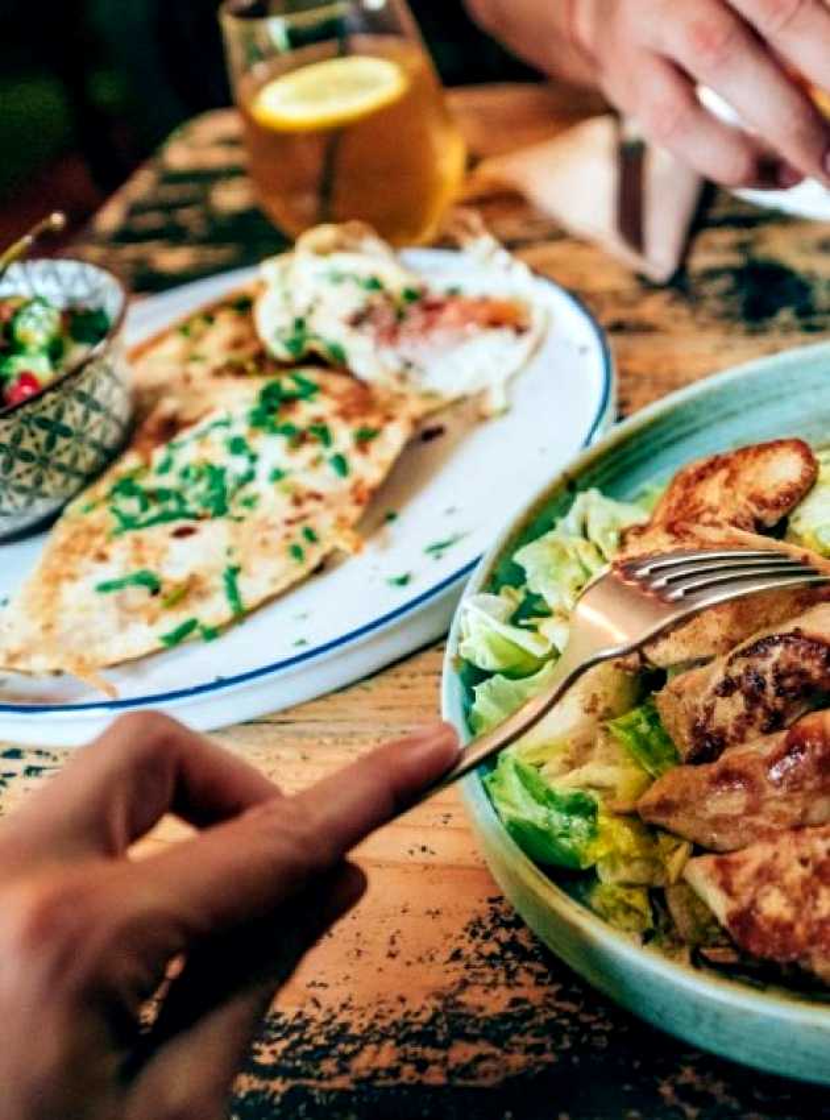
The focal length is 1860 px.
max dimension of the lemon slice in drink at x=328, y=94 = 7 centimetres
